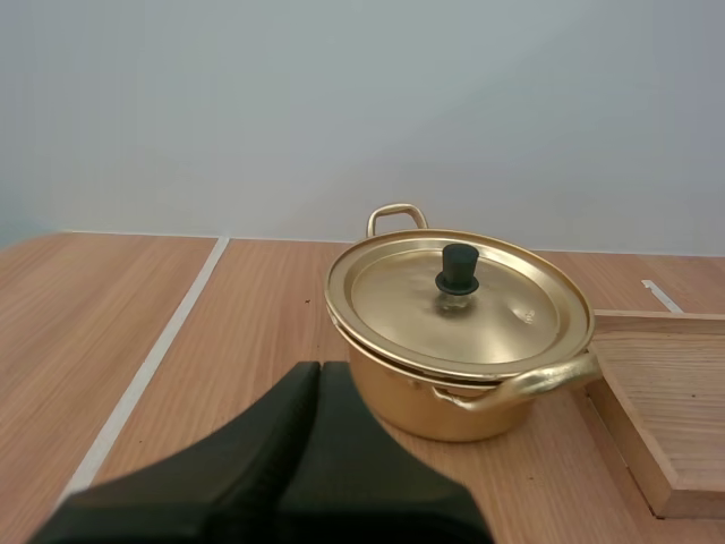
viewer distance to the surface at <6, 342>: 33.5 cm.
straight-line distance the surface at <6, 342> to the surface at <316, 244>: 28.4 cm.
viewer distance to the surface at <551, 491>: 24.8 cm.
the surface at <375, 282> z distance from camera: 30.0 cm.
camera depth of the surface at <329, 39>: 39.5 cm.
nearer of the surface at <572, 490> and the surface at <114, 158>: The surface at <572, 490>.
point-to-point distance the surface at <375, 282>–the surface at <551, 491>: 16.1 cm.
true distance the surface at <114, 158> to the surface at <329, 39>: 25.0 cm.
